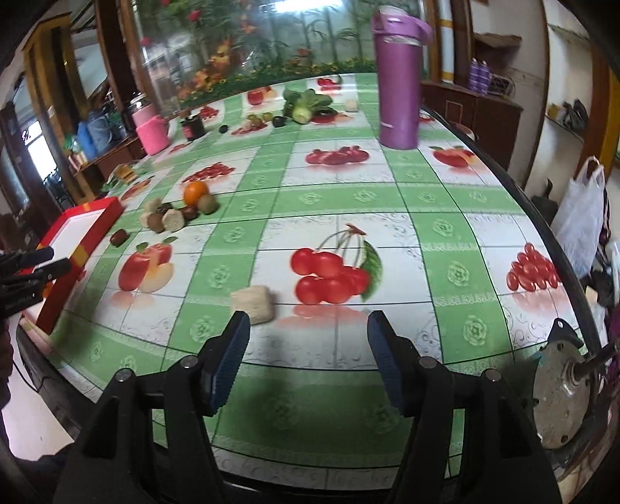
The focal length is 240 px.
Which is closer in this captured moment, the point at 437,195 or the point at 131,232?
the point at 437,195

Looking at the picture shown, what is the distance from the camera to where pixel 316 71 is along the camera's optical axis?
1.052 metres

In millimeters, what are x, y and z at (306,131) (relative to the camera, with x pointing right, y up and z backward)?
(-1, 229, -398)

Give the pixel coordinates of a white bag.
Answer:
(581, 225)

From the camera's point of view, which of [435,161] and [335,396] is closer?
[335,396]

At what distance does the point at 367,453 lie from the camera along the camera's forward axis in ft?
0.300

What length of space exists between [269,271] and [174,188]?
0.260 metres

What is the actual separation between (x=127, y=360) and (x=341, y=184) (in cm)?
27.8

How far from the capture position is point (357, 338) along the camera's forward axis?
0.140 m

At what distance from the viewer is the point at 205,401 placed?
2.38 inches

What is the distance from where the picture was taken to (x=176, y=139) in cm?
58.3

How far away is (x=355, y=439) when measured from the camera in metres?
0.098

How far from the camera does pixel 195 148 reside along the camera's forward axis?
461mm

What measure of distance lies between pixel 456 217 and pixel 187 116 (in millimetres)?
621

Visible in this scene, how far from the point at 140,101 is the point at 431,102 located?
139.5 cm

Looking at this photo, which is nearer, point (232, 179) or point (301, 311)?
point (301, 311)

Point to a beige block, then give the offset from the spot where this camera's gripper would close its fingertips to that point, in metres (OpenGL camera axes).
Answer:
[254,304], offset (-0.034, 0.005, -0.016)

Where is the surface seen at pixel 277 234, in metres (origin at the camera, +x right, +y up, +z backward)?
(-0.027, 0.019, -0.212)

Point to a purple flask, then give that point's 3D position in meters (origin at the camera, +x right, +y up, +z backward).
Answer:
(398,78), at (0.119, 0.230, -0.229)

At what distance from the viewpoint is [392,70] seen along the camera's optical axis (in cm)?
22.3
